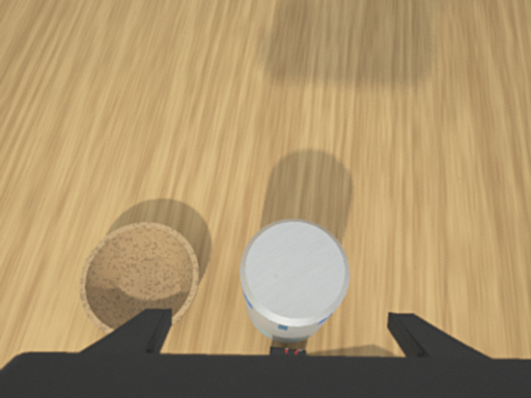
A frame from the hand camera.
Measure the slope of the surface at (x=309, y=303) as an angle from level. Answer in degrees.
0
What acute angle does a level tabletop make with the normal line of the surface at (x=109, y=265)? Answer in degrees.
28
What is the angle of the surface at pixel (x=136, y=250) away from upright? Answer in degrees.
32
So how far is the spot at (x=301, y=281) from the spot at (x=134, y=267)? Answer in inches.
7.2
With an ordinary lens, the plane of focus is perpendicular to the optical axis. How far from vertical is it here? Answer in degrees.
66
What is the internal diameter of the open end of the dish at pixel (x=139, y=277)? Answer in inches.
3.5
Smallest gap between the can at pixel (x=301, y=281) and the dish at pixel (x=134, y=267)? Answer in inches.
1.5
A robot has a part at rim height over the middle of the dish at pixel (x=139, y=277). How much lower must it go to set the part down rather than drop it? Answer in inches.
1.4
